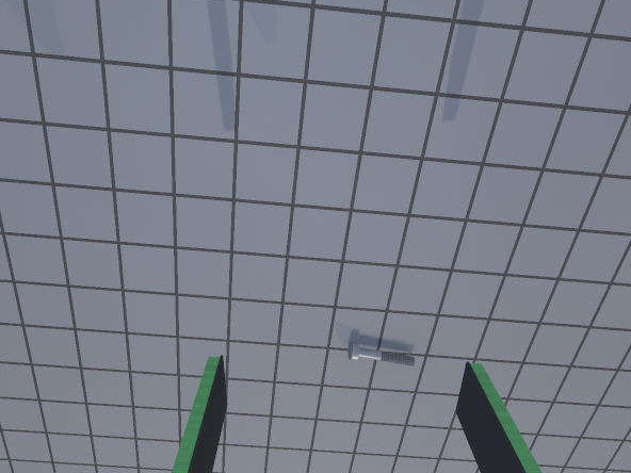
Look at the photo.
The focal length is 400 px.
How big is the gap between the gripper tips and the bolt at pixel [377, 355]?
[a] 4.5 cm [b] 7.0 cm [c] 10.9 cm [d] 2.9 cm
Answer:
b
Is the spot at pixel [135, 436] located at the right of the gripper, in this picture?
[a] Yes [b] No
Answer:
b
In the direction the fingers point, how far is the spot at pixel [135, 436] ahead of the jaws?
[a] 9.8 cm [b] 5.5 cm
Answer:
b
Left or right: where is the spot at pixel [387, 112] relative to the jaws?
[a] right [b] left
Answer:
a
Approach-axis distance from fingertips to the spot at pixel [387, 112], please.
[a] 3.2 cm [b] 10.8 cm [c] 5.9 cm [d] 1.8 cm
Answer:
c
